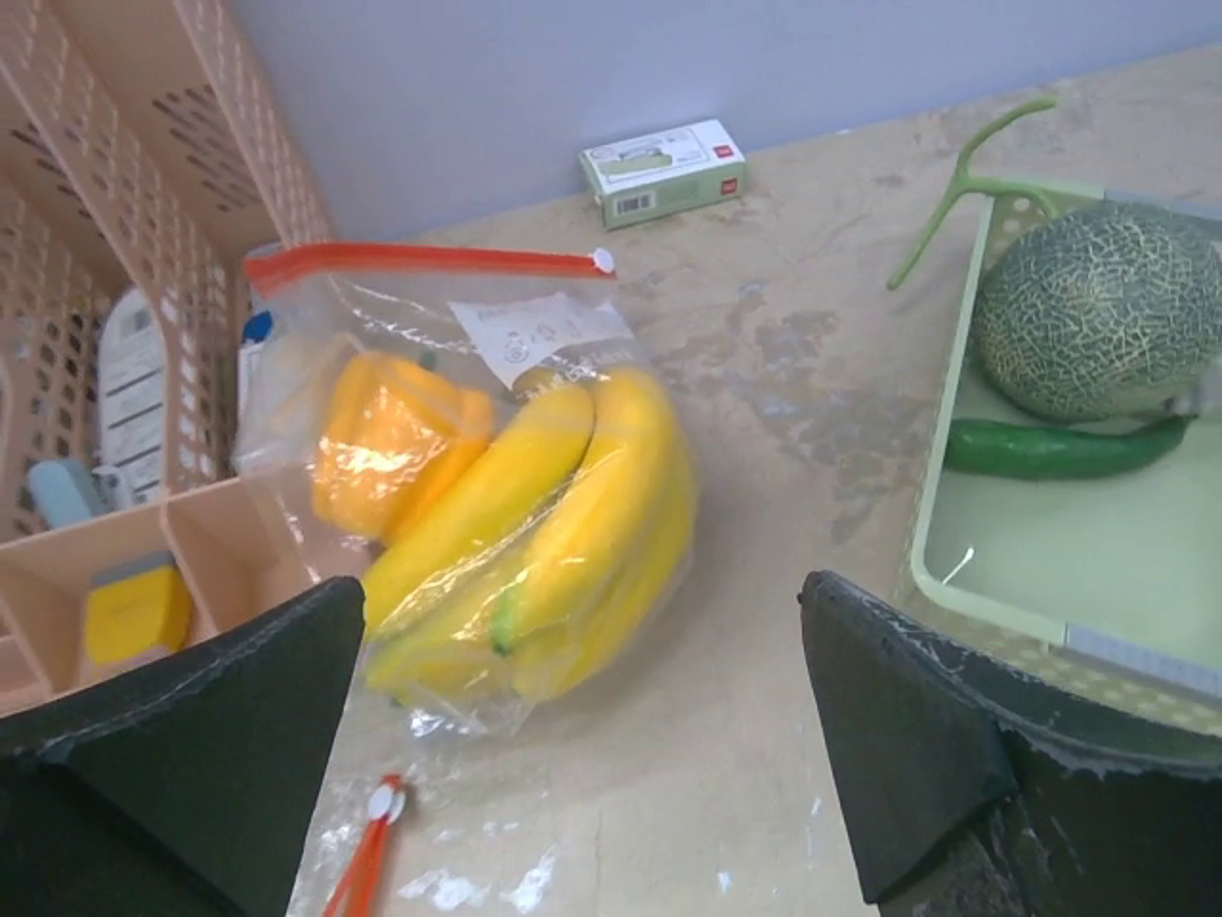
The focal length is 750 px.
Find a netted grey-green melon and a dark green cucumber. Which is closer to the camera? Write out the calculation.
Netted grey-green melon: pixel (1096, 319), depth ≈ 36.1 cm
Dark green cucumber: pixel (982, 447), depth ≈ 41.4 cm
Compare the depths: 36.1 < 41.4
Closer to the camera: netted grey-green melon
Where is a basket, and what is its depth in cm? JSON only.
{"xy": [149, 163], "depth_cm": 45.6}
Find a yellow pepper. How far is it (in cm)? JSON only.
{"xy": [405, 430], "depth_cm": 29.9}
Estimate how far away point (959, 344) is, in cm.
38.1
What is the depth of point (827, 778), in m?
0.353
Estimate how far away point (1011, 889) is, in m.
0.072
